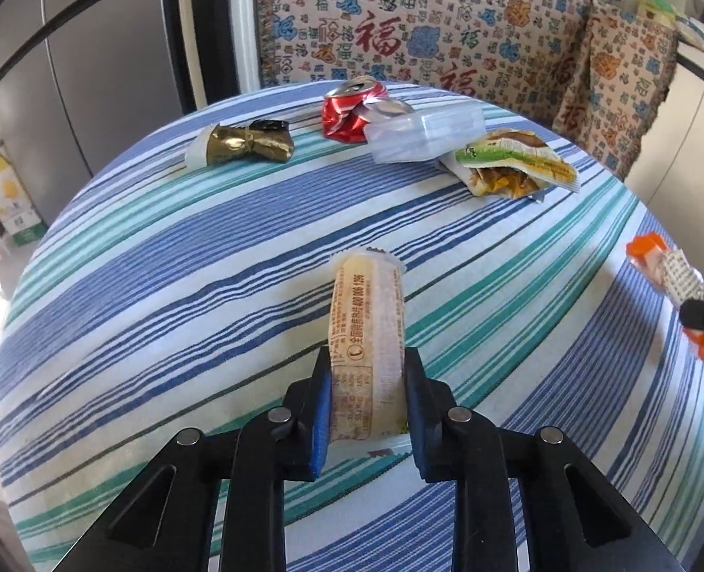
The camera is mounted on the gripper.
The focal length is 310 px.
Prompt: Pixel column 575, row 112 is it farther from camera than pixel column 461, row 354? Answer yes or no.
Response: Yes

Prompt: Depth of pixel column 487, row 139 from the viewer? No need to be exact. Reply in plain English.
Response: The photo places pixel column 487, row 139 at a depth of 17 cm.

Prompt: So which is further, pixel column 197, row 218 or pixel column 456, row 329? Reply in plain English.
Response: Between pixel column 197, row 218 and pixel column 456, row 329, the greater distance from the camera belongs to pixel column 197, row 218.

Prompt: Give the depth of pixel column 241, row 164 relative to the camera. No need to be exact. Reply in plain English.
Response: Pixel column 241, row 164 lies at roughly 22 cm from the camera.

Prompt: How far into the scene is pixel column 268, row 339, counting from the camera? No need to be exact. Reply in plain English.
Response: From where the picture was taken, pixel column 268, row 339 is about 14 cm away.

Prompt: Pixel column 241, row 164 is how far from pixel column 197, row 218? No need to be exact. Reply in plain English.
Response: The Euclidean distance from pixel column 197, row 218 to pixel column 241, row 164 measures 7 cm.

